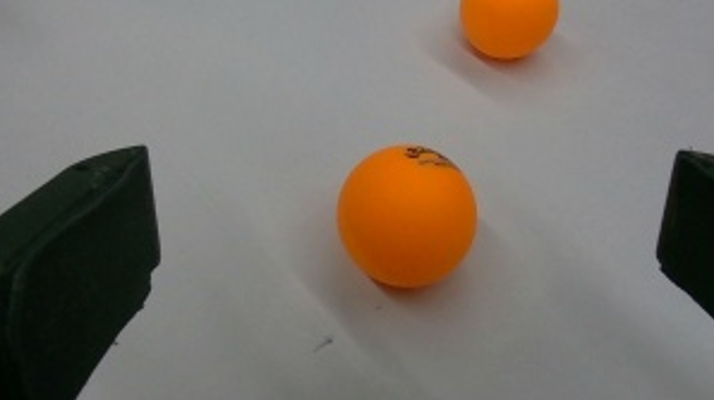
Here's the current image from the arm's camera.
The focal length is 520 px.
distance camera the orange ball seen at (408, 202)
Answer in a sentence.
The depth of the orange ball seen at (408, 202) is 5.2 in.
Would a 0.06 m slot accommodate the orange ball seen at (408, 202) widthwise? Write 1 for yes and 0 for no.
1
